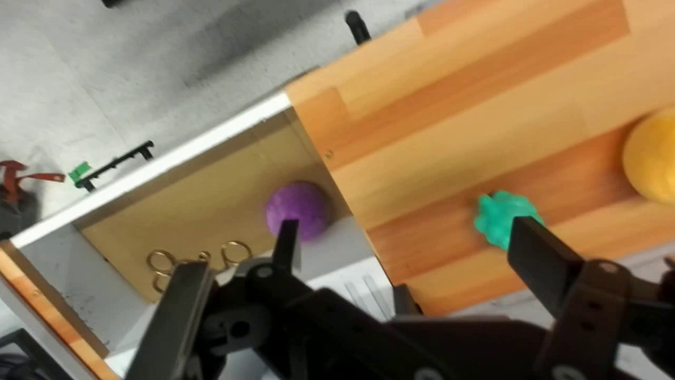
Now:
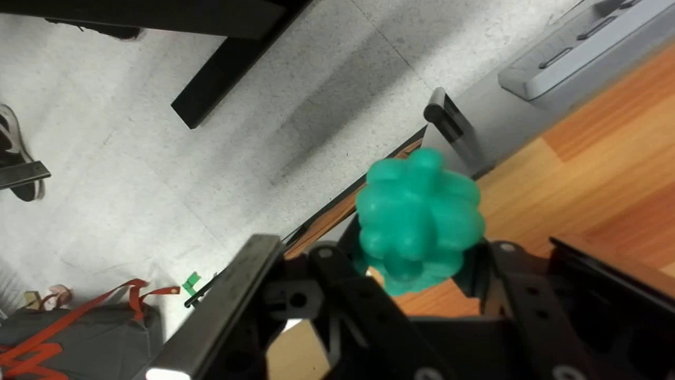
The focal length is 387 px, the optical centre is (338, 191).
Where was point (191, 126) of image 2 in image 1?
[106, 5]
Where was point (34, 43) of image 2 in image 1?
out of view
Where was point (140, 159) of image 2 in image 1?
[36, 27]
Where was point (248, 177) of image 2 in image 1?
[161, 72]
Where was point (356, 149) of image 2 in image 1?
[276, 67]
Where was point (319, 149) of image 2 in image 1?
[239, 60]
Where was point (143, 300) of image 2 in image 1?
[19, 183]
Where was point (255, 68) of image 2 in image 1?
out of view
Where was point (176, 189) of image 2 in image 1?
[76, 69]
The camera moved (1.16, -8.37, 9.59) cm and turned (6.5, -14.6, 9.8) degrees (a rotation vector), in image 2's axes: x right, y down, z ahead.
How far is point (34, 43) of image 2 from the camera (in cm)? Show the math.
Match in image 1: out of view, so can't triangulate
Depth by eye ≈ 97.3 cm
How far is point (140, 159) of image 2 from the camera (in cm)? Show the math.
Match in image 1: (36, 27)
Lens distortion: small
Without the rotation = (36, 27) rotated by (-6.5, 14.6, -9.8) degrees = (162, 132)
Shift in y = 132 - 159 = -27 px
Pixels from centre = 132 - 191 = -59 px
Depth = (focal length × move down - pixels from centre × move ahead) / shift = (387 × (-8.37) - (-59) × 9.59) / (-27) = (-3239.19 - (-565.81)) / (-27) = -2673.38 / (-27) = 99.0 cm
